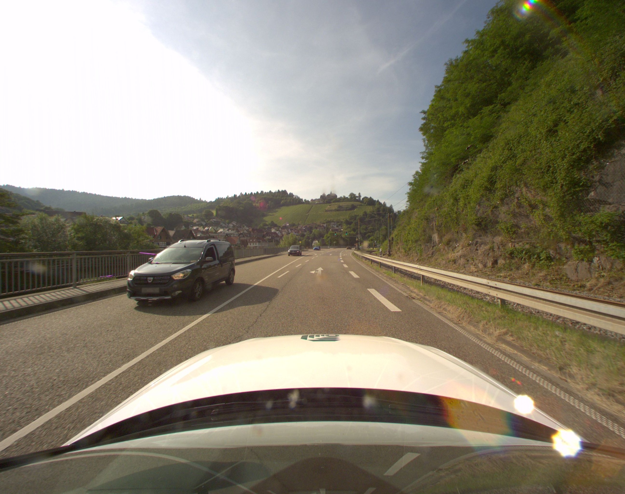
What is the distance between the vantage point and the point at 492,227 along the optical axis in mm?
15258

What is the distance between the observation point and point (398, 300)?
6.75 metres

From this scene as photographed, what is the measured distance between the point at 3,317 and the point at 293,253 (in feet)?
108

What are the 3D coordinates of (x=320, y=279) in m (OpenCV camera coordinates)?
(0.14, 1.57, 10.85)

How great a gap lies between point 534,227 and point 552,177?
287 centimetres

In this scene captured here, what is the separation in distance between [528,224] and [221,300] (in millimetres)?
15861

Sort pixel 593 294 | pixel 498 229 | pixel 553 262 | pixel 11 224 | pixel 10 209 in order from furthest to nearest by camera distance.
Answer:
pixel 10 209 > pixel 11 224 > pixel 498 229 > pixel 553 262 > pixel 593 294

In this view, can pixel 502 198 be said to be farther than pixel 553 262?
Yes

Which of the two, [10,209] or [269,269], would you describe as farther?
[10,209]

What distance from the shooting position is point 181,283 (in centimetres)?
694

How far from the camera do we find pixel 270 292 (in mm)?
7877

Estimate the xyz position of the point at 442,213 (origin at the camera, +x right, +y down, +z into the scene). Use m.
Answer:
(11.55, -2.93, 21.44)

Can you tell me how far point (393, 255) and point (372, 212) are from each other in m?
7.85

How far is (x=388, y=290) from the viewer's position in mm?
8278

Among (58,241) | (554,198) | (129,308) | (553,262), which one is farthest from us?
(58,241)

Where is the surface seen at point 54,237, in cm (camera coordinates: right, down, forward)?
(-4681, -147, 4178)

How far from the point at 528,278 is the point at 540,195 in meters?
4.01

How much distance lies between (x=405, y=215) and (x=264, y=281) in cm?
3140

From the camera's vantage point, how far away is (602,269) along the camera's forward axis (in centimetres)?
911

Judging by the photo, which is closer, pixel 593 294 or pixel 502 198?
pixel 593 294

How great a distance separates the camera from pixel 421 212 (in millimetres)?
26698

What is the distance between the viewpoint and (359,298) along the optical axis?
278 inches

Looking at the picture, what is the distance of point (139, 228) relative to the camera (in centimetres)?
6012
